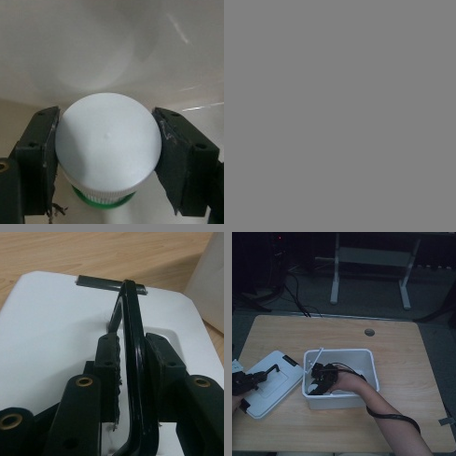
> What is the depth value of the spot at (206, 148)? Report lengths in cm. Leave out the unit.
7.2
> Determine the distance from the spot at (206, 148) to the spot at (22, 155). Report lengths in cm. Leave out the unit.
5.2
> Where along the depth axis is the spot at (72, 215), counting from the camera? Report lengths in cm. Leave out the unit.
15.0
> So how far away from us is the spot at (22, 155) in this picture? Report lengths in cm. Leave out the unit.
6.6
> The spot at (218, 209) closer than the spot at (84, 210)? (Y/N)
Y.
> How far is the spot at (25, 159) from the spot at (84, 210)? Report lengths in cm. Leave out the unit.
9.9
